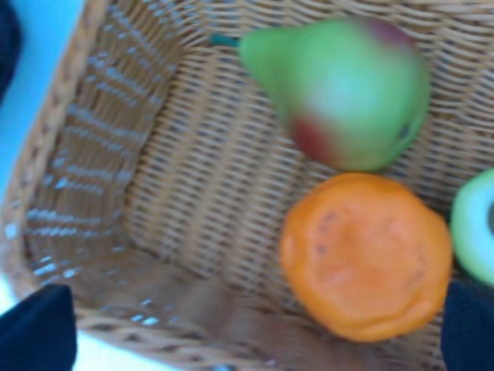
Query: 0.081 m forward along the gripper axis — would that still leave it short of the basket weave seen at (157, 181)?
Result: yes
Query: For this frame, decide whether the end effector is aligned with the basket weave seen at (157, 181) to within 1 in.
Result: no
